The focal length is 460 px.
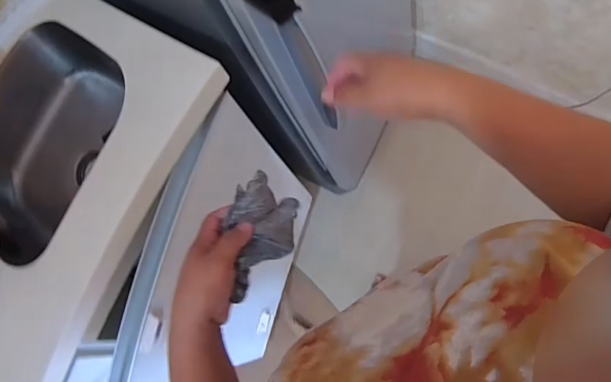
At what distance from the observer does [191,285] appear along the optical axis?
1.388 feet

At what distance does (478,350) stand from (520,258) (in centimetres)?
6.2

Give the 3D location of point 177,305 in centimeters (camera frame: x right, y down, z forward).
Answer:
(-12.6, 11.3, 41.9)

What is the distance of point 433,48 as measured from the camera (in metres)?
1.45

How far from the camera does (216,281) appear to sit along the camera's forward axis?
422 millimetres

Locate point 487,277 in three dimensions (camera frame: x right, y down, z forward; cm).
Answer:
(10.5, 5.5, 25.2)

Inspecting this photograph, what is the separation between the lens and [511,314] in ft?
0.72

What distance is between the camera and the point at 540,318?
206mm

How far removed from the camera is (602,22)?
2.914ft

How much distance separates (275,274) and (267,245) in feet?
2.46

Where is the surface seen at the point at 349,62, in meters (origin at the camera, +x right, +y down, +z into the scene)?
(0.042, -0.125, 0.429)

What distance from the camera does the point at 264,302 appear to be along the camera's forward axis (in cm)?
116.6

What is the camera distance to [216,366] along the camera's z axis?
0.41 metres

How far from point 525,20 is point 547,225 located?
1037mm

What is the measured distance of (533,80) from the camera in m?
1.26
